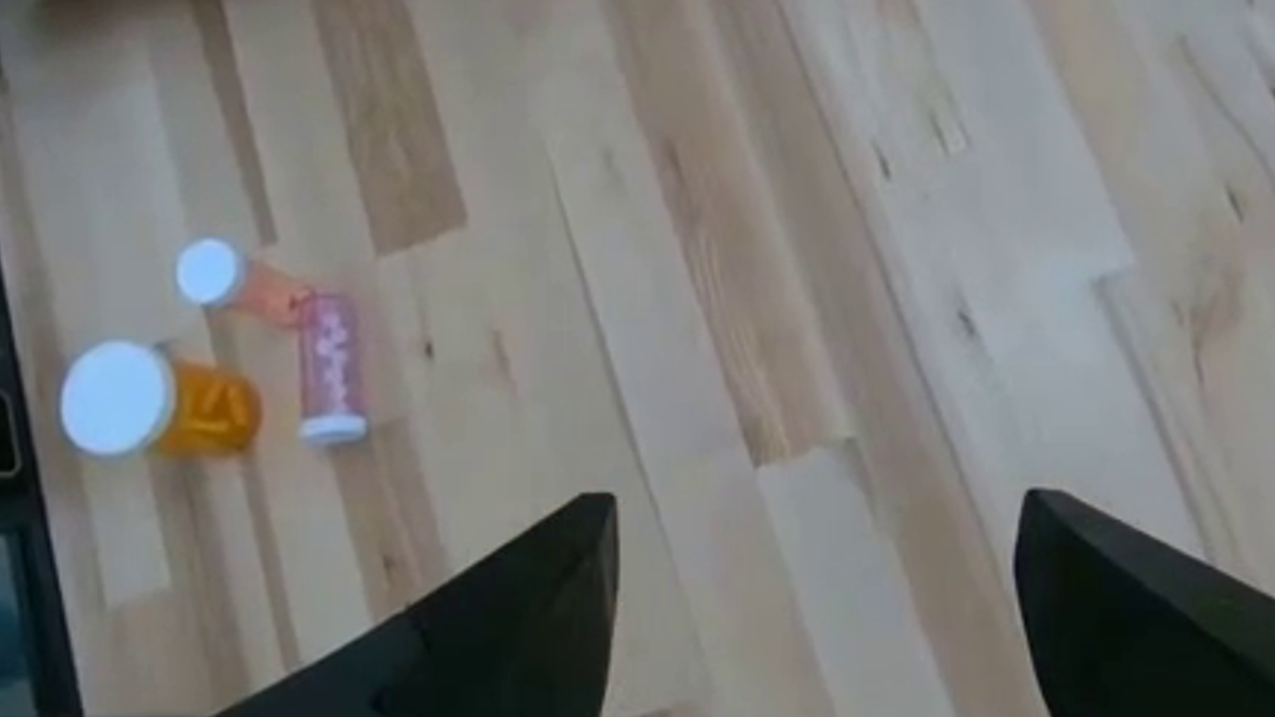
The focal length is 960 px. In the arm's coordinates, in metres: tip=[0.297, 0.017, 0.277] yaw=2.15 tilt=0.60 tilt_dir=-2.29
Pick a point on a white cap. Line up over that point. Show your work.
White cap: at (119, 382)
Going straight down, the gripper lands at: (887, 574)
Gap right in the image ≈ -0.290 m
Gap up in the image ≈ 0.070 m
Image right, in the arm's axes = (cos(yaw), sin(yaw)) = (cos(2.15), sin(2.15)) = (-0.547, 0.837)
Image up, in the arm's axes = (-sin(yaw), cos(yaw)) = (-0.837, -0.547)
Move = gap right * image right + gap up * image up = -0.290 * (-0.547, 0.837) + 0.070 * (-0.837, -0.547) = (0.100, -0.281) m
New position = tip + move = (0.297, 0.017) + (0.100, -0.281) = (0.397, -0.264) m
Length of the move = sqrt(0.100^2 + (-0.281)^2) = 0.298 m
Lined up already (within 0.02 m)? 0.298 >= 0.02, so no
